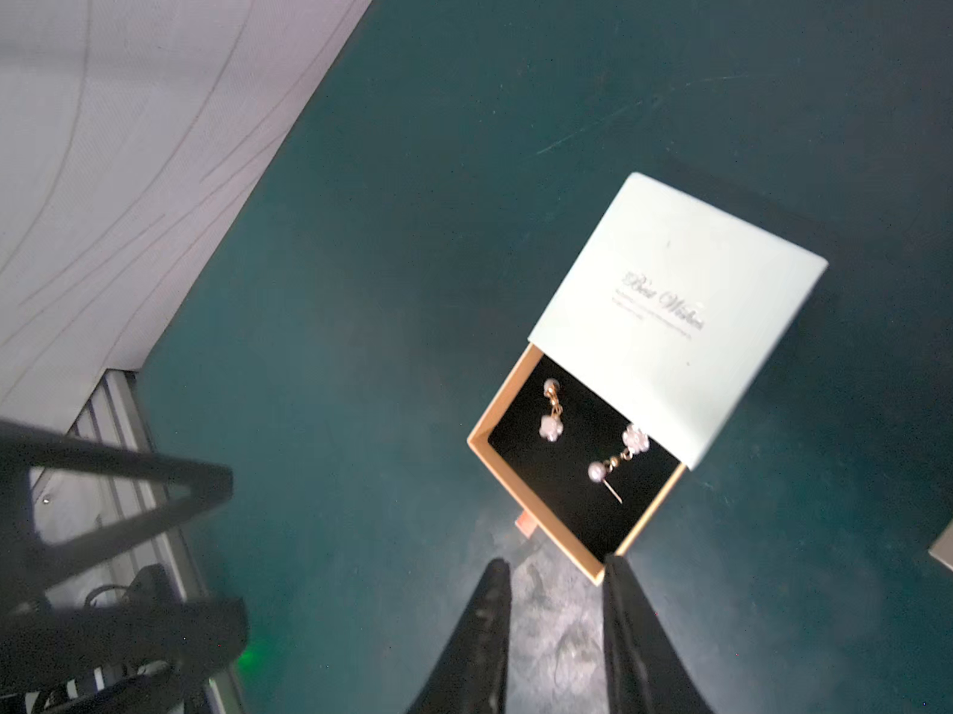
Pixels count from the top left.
Input: how wide would u say the cream drawer-style jewelry box at (x=682, y=292) is
A. 4.3 cm B. 9.1 cm C. 40.6 cm D. 19.2 cm
Output: B.
Input: Need the cream drawer-style jewelry box at (x=682, y=292)'s length.
A. 33.0 cm B. 15.8 cm C. 69.0 cm D. 7.6 cm
Output: B.
Input: Work out whether the cream drawer-style jewelry box at (x=682, y=292) or the earring at (x=550, y=422) is the more distant one.
A. the earring B. the cream drawer-style jewelry box
Output: A.
Input: how far is it the cream drawer-style jewelry box at (x=682, y=292) to the earring at (x=550, y=422)
A. 8.7 cm B. 4.3 cm
Output: A.
